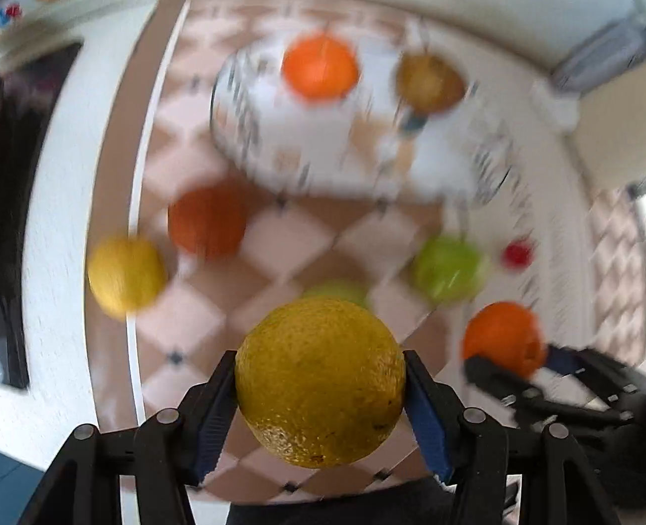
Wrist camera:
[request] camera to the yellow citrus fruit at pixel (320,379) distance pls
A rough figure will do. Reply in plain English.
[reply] I'd say 8 cm.
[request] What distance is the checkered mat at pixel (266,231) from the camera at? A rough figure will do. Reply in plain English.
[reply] Close to 23 cm.
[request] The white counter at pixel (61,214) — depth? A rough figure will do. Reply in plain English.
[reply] Roughly 19 cm.
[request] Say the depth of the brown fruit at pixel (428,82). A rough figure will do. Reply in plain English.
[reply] Around 21 cm.
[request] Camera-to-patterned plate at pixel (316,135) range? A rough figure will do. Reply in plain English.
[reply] The depth is 24 cm.
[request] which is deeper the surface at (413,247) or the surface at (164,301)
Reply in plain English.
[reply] The surface at (413,247), I'd say.
